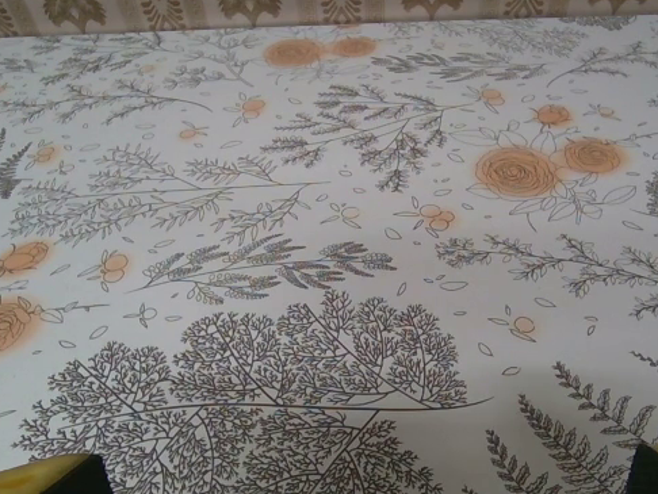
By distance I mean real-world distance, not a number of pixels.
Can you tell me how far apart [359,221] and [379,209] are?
1.2 centimetres

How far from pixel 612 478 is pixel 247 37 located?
0.351 metres

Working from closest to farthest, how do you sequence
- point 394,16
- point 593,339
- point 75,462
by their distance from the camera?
point 75,462 → point 593,339 → point 394,16

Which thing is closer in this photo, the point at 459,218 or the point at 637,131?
the point at 459,218

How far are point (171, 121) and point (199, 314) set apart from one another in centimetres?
14.8

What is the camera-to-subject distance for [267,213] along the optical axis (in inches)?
9.98

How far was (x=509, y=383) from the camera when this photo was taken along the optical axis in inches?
7.08

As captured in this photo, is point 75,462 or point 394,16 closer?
point 75,462

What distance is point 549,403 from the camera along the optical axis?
6.82 inches

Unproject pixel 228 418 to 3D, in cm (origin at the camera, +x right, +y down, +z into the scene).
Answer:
(-3.5, 5.9, 18.2)

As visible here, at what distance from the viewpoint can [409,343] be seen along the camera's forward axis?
0.643 feet

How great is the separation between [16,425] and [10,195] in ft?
0.457

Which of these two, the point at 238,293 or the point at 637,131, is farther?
the point at 637,131

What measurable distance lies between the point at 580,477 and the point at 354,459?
71 millimetres

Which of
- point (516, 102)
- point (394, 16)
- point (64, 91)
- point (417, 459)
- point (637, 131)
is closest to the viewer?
point (417, 459)

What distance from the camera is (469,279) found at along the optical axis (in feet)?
0.703

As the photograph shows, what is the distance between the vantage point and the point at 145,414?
18.6 centimetres

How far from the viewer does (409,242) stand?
0.760 feet

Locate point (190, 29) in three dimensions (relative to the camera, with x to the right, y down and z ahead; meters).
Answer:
(-0.112, -0.176, 0.443)

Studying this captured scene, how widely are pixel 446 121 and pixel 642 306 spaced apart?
146 millimetres

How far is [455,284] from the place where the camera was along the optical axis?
21.3 centimetres

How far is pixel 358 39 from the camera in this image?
1.210ft

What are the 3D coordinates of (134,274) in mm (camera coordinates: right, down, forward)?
(-84, 12, 234)
